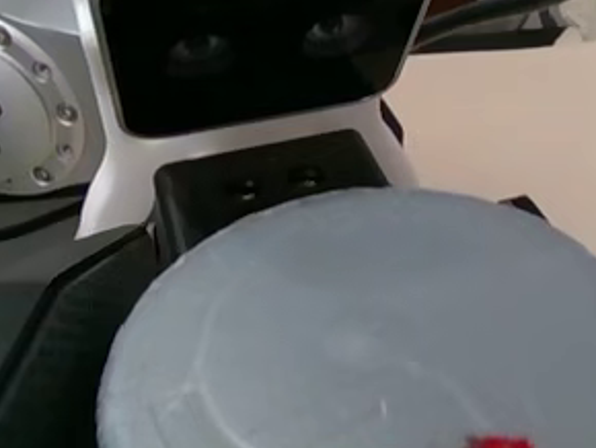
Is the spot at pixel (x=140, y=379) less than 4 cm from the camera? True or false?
false

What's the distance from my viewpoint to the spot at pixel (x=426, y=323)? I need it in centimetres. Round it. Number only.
7

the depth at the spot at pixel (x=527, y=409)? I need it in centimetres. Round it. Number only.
6

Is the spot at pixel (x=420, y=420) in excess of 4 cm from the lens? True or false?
true

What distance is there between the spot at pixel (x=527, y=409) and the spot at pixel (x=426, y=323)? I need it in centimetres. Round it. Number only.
1

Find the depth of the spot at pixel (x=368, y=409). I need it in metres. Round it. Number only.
0.06

